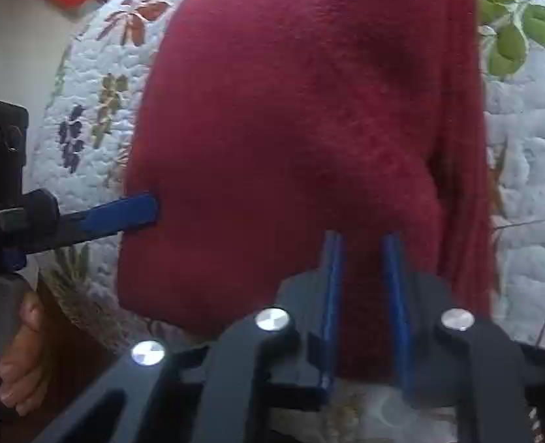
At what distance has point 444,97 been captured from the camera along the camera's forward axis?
0.15 m

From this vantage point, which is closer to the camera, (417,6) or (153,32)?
(417,6)

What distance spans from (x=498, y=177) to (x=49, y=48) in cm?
267.6

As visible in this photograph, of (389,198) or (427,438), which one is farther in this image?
(427,438)

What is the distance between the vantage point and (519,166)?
0.515 feet

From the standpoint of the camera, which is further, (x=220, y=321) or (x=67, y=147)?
(x=67, y=147)

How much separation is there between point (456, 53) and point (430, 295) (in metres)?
0.11

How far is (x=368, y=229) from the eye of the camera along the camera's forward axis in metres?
0.14

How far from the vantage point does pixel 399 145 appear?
0.14 m

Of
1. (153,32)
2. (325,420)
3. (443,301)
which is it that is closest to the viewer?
(443,301)

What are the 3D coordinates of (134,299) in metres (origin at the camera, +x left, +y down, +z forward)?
(0.095, 0.055, 0.259)

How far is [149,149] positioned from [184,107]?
0.04m

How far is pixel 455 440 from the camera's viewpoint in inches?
6.60

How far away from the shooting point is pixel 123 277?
0.876 feet

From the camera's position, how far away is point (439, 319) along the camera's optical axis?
8.0 centimetres

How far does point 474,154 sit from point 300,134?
0.251ft

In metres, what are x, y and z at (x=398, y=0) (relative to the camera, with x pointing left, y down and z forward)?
(-0.048, -0.088, 0.137)

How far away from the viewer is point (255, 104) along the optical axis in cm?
18.0

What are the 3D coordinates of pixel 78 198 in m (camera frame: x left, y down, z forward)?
(0.244, -0.018, 0.460)

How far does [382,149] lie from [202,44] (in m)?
0.14

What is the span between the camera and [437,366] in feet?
0.24

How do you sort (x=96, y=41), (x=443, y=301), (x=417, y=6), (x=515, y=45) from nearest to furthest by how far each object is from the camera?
(x=443, y=301) → (x=417, y=6) → (x=515, y=45) → (x=96, y=41)
